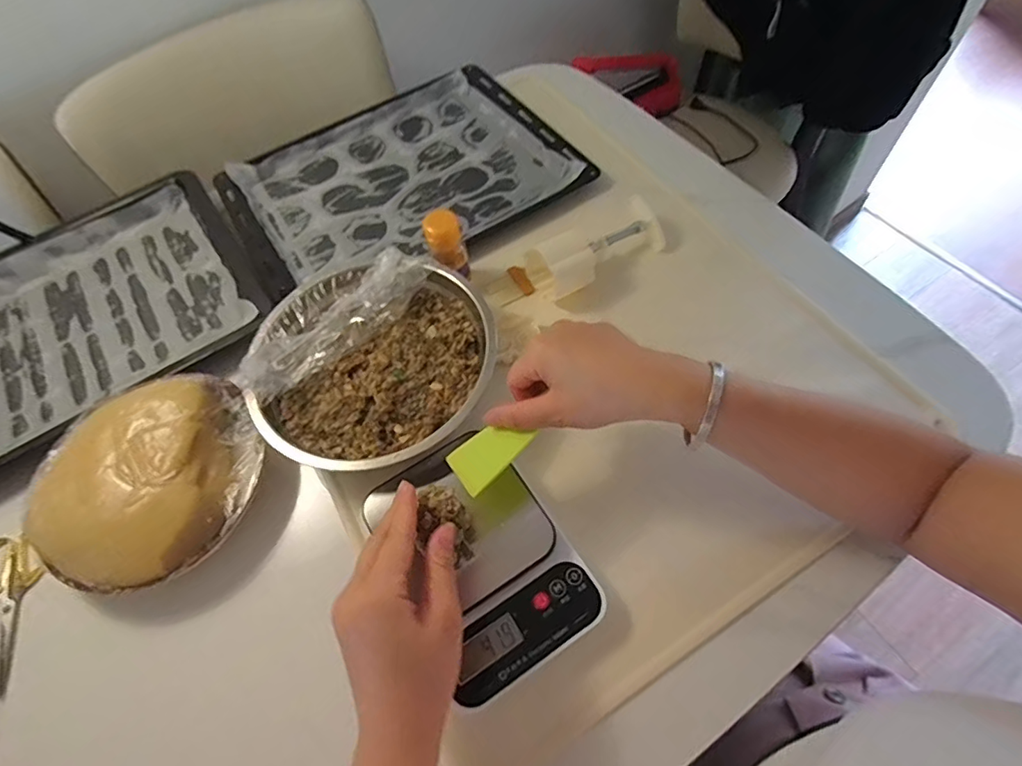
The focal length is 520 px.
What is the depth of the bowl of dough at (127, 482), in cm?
45.2
